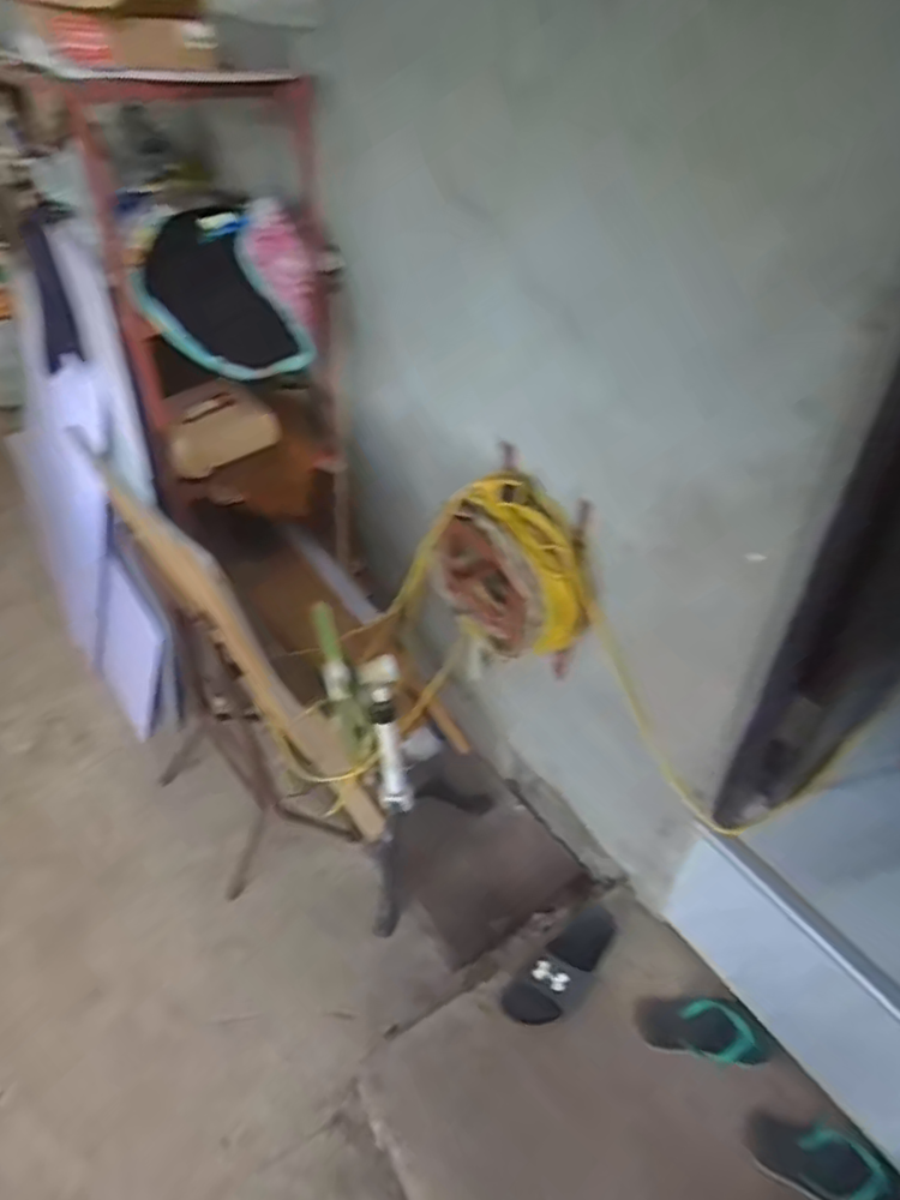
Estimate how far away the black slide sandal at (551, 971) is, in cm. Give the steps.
Opposite edges: (613, 915), (512, 1020)
Actual span ≈ 27.1 cm
Span in the image = sqrt((613 - 512)^2 + (1020 - 915)^2) = 146 px
Focal length ≈ 730 px
Distance = focal length * actual span / span in the image = 730 * 27.1 / 146 = 135.5 cm
